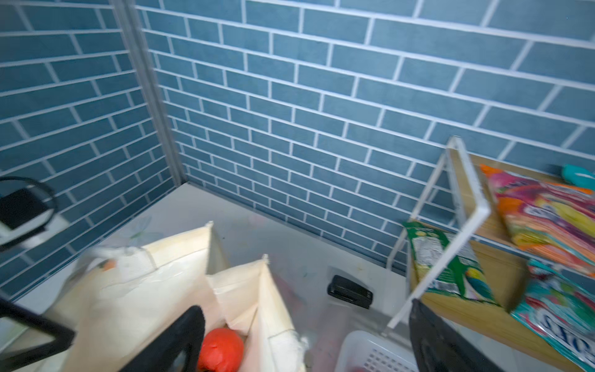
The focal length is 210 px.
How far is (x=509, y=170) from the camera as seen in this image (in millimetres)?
365

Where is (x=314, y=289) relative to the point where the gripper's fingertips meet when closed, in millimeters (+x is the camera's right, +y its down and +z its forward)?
(32, 172, 431)

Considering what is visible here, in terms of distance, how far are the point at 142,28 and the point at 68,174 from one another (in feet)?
1.257

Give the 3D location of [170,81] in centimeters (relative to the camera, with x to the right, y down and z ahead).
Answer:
(-36.9, -29.7, 58.7)

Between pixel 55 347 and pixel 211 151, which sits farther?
pixel 211 151

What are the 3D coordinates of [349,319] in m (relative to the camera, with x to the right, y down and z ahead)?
(0.109, 0.269, 0.484)

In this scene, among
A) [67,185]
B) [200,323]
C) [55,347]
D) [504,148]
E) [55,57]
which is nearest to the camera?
[200,323]

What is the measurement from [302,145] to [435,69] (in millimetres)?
293

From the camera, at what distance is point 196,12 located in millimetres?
455

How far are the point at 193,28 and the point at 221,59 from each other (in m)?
0.083

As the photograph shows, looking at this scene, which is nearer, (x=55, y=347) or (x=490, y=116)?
(x=55, y=347)

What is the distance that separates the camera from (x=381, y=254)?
61.3 cm

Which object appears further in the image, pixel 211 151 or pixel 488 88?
pixel 211 151

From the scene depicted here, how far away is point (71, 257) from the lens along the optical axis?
1.867 ft

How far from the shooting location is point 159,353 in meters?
0.067

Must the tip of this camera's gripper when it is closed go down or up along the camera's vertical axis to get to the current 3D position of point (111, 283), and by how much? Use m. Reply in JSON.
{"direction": "down", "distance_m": 0.048}

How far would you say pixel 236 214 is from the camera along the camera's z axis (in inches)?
26.82

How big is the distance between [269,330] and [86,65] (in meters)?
0.668

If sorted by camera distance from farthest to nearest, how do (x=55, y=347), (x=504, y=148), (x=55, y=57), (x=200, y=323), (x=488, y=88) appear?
(x=55, y=57)
(x=504, y=148)
(x=488, y=88)
(x=55, y=347)
(x=200, y=323)

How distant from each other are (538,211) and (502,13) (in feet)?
0.853

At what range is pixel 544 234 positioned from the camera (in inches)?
8.24

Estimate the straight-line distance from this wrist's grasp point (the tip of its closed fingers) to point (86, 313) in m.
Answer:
0.277

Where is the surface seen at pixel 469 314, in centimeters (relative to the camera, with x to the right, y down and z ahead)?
(27.8, 18.7, 34.9)

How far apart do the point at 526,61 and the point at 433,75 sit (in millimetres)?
115

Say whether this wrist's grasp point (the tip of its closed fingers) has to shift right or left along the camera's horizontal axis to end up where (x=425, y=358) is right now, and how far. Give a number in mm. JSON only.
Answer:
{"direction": "right", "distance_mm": 49}

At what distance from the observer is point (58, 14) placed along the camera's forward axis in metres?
0.423

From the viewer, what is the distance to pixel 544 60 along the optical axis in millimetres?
297
